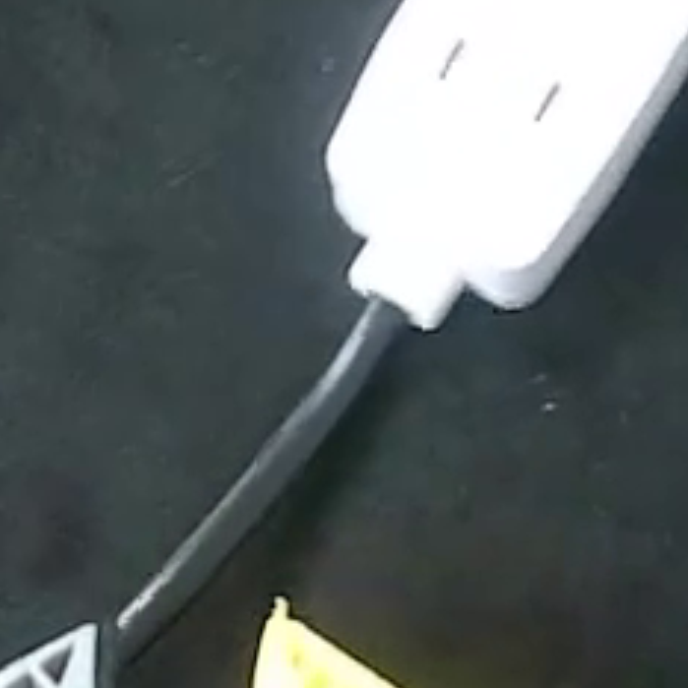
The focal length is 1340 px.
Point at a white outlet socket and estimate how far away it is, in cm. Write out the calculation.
Location: (538, 48)
Edges: (402, 3), (639, 149)
Size in the image = √((639 − 402)² + (149 − 3)²) = 278 px
Actual size ≈ 3.2 cm
Distance from the camera = focal length × actual size ÷ size in the image = 1340 × 3.2 ÷ 278 = 15.4 cm
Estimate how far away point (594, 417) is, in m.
0.16
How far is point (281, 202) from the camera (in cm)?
17.6
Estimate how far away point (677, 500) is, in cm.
15.6
